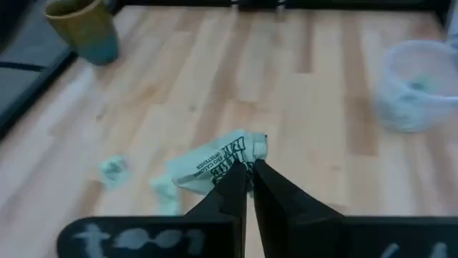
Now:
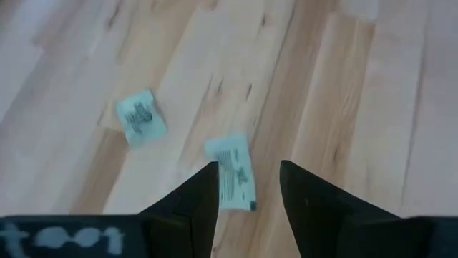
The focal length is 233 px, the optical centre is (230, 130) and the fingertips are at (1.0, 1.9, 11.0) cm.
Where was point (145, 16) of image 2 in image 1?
[121, 111]
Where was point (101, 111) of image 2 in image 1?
[87, 170]
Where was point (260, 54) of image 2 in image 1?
[188, 128]
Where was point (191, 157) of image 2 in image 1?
[142, 191]
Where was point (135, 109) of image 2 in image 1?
[110, 165]
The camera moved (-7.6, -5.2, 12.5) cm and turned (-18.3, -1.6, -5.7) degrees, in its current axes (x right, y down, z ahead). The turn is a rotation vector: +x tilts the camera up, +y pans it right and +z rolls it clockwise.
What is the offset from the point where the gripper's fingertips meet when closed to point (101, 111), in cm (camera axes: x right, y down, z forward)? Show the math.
Match in image 1: (87, 170)
Lens distortion: small
Corrected for the turn = (87, 170) rotated by (18.3, 1.6, 5.7) degrees = (95, 81)
Shift in y = 81 - 111 = -30 px
Pixels from centre = 81 - 130 = -49 px
Depth = (focal length * move down - pixels from centre * move ahead) / shift = (233 * (-5.2) - (-49) * 12.5) / (-30) = (-1211.6 - (-612.5)) / (-30) = -599.1 / (-30) = 20.0 cm
Right of the camera: about -11.3 cm
Down from the camera: about -1.7 cm
Offset = (right, down, depth) - fingertips = (-11.3, -1.7, 20.0) - (1.0, 1.9, 11.0) = (-12.3, -3.6, 9.0) cm
Would closing now pinch that exact spot? no
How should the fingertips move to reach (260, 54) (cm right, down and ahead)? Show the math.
Match in image 1: (188, 128)
Lens distortion: small
Corrected for the turn = (188, 128) rotated by (18.3, 1.6, 5.7) degrees = (197, 47)
Shift in x = 197 - 260 = -63 px
Pixels from centre = 197 - 230 = -33 px
Depth = (focal length * move right - pixels from centre * move ahead) / shift = (233 * (-7.6) - (-33) * 12.5) / (-63) = (-1770.8 - (-412.5)) / (-63) = -1358.3 / (-63) = 21.6 cm
Right of the camera = (x - centre x) * depth / focal length = (260 - 230) * 21.6 / 233 = 2.8 cm
Down from the camera = (y - centre y) * depth / focal length = (54 - 130) * 21.6 / 233 = -7.0 cm
Offset = (right, down, depth) - fingertips = (2.8, -7.0, 21.6) - (1.0, 1.9, 11.0) = (1.8, -8.9, 10.6) cm
Would closing now pinch that exact spot? no
